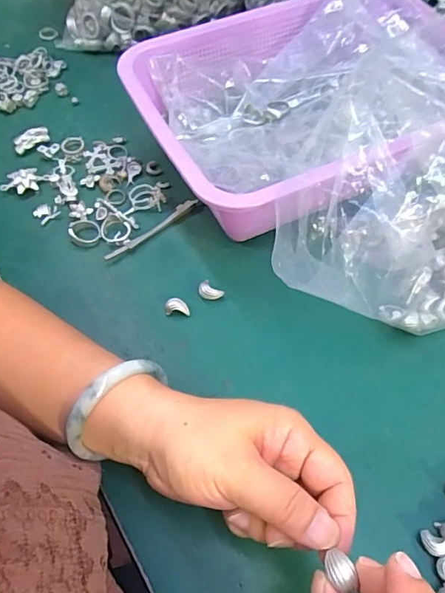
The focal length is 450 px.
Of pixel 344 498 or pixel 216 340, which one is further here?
pixel 216 340

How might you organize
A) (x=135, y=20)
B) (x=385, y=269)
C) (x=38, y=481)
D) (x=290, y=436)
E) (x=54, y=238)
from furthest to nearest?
(x=135, y=20), (x=54, y=238), (x=385, y=269), (x=290, y=436), (x=38, y=481)

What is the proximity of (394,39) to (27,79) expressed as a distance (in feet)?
1.252

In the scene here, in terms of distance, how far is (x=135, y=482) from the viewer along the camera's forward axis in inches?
11.25

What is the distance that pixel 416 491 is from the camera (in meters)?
0.289

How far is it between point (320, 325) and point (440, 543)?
167 millimetres

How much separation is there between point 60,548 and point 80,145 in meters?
0.384

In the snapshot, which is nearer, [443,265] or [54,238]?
[443,265]

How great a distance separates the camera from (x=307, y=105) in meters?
0.433

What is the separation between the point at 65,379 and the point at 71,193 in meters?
0.231

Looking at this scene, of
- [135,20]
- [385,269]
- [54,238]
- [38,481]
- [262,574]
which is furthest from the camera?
[135,20]

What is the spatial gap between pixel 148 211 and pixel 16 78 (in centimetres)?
25.6

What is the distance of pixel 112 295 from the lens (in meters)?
0.371

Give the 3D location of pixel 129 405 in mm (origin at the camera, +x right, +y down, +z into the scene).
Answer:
(-50, 59, 237)

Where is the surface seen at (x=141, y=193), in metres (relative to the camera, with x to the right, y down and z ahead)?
(-0.076, -0.093, 0.428)

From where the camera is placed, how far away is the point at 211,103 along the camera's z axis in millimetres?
451

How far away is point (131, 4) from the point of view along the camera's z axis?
1.690 ft

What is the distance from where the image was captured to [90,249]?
0.398 m

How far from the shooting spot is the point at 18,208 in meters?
0.425

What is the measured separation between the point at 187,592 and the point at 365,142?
314 mm

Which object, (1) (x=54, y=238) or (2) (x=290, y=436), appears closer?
(2) (x=290, y=436)

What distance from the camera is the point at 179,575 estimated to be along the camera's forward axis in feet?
0.862

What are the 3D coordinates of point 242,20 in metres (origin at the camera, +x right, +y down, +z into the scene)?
(0.018, -0.262, 0.455)
